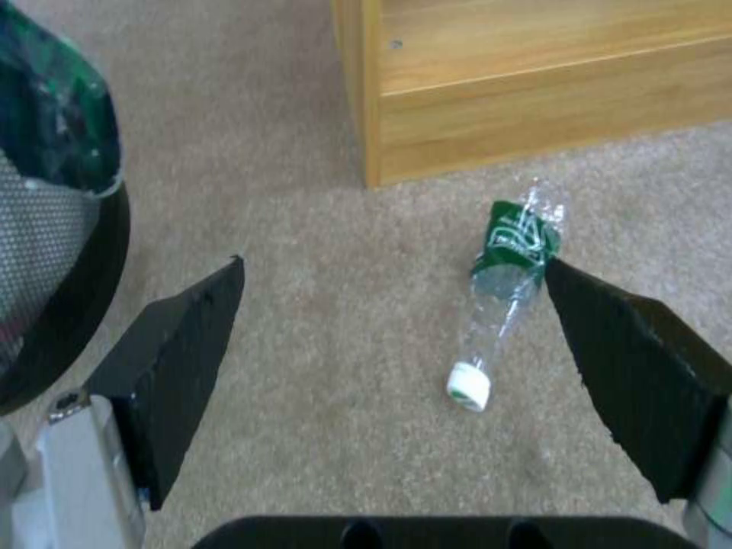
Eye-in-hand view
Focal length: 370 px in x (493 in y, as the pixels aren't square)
Hey, which is nearer the camera, the surface at 661,417 or the surface at 292,54?
surface at 661,417
Which has more distance from the camera: the surface at 180,70 or the surface at 190,496?
surface at 180,70
I'd like to know the distance between the surface at 190,496 and the surface at 268,161. (Unit: millimetres) Just the number.
292
Is the surface at 268,161 in excess of 1000 mm from the lens? (yes/no)
No
